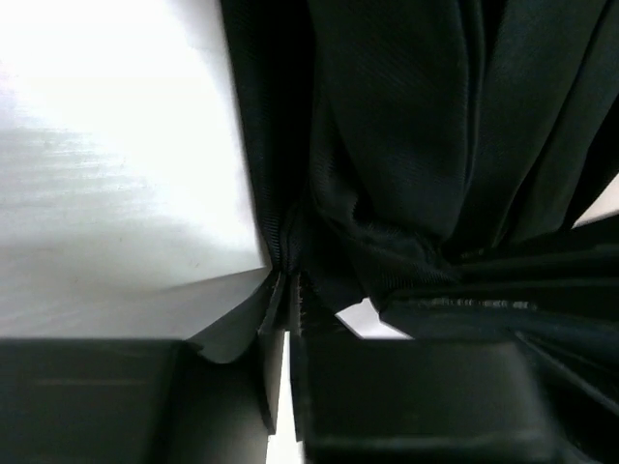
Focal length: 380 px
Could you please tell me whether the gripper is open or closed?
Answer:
It looks nearly closed.
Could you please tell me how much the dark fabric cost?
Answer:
I'm sorry, but I can't tell the fabric's price from this photo.
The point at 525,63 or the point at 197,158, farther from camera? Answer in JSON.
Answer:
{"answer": "point at 525,63"}
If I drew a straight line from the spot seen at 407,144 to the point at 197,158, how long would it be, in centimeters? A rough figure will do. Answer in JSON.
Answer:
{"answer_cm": 6}
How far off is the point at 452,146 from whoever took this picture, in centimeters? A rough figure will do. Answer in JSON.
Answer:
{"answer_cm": 12}
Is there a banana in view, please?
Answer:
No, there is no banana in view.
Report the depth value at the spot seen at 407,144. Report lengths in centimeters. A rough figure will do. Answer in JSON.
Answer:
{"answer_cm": 11}
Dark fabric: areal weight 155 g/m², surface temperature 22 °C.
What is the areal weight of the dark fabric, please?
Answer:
155 g/m²
